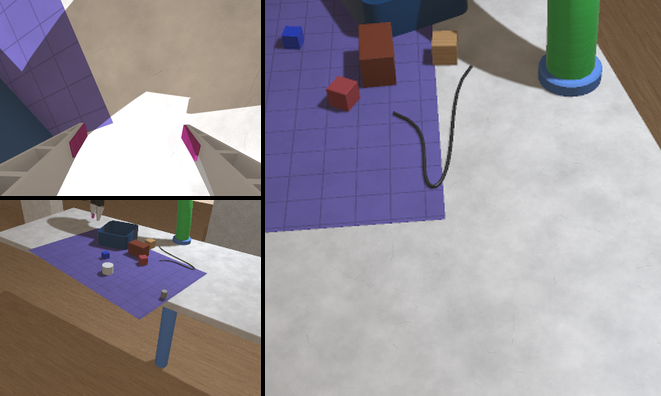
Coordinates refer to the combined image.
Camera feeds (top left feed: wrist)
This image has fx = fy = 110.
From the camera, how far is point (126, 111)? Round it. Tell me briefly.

About 14 cm.

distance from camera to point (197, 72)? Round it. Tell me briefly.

Somewhere near 12 cm.

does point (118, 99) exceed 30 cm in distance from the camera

No.

